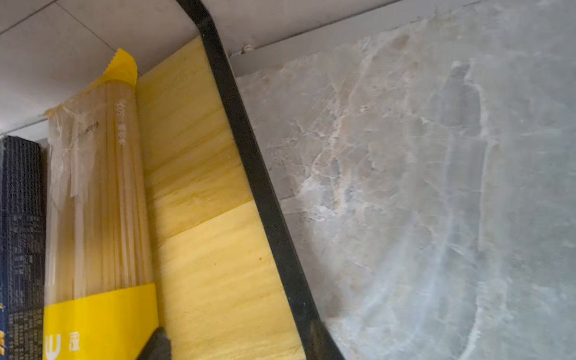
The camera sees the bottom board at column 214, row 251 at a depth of 167 mm.
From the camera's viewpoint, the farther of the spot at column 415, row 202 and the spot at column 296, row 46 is the spot at column 296, row 46.
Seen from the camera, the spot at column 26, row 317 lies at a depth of 174 mm.
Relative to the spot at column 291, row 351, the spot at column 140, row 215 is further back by 23 mm.
